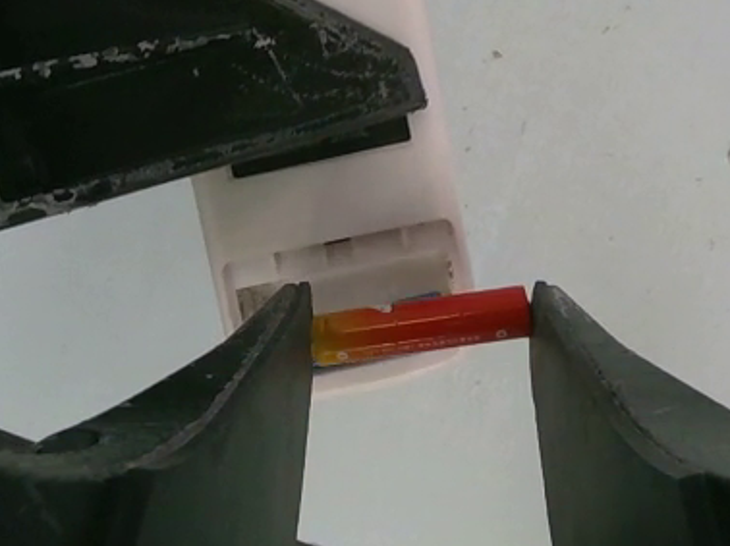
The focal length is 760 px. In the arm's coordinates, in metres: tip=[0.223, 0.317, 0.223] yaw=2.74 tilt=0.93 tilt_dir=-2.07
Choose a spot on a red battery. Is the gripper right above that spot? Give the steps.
Red battery: pixel (354, 336)
Going straight down, the gripper lands at: (423, 302)
Offset right in the image ≈ -0.014 m
Offset up in the image ≈ -0.006 m
Image right, in the arm's axes = (cos(yaw), sin(yaw)) = (cos(2.74), sin(2.74)) = (-0.920, 0.391)
Image up, in the arm's axes = (-sin(yaw), cos(yaw)) = (-0.391, -0.920)
Move = offset right × image right + offset up × image up = -0.014 × (-0.920, 0.391) + (-0.006) × (-0.391, -0.920) = (0.015, 0.000) m
New position = tip + move = (0.223, 0.317) + (0.015, 0.000) = (0.238, 0.317) m
Distance to move = √(0.015² + 0.000²) = 0.015 m
Lined up (within 0.02 m)? 0.015 < 0.02, so yes
